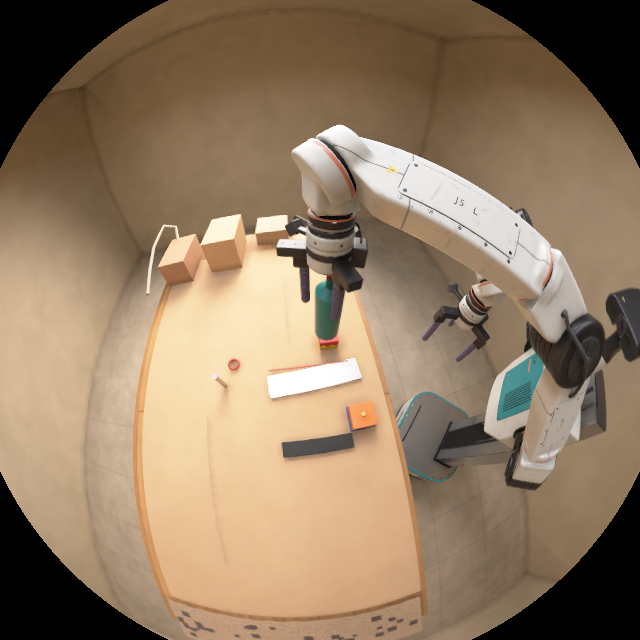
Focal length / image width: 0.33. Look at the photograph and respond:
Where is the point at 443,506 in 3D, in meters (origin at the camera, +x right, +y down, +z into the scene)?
(0.861, 1.300, 0.898)

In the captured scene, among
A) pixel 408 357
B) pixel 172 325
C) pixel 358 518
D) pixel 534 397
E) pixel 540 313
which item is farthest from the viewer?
pixel 408 357

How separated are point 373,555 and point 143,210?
358.7 centimetres

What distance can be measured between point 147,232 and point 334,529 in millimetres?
3496

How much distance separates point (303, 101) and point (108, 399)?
11.268 feet

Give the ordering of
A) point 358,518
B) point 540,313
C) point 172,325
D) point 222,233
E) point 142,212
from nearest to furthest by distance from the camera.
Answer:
point 540,313, point 358,518, point 172,325, point 222,233, point 142,212

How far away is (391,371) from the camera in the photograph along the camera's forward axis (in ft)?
4.952

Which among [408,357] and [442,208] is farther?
[408,357]

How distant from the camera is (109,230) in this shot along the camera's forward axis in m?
1.555

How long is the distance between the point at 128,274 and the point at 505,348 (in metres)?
4.372

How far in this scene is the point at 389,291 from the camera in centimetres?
196.3

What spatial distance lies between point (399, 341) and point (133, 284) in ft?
10.313

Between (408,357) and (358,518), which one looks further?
(408,357)

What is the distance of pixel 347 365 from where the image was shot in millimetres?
728

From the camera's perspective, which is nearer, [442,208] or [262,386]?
[442,208]

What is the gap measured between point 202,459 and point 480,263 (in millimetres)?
829

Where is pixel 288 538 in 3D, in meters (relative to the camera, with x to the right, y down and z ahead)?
(-0.094, 0.655, 0.394)

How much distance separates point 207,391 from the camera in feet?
2.155

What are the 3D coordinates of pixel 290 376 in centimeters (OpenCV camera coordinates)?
(-10.0, 19.1, 70.0)

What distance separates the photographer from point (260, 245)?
111.9 cm

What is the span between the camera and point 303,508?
459mm

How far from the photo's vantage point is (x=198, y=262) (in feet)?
3.349

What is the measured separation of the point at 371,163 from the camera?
16.4 cm
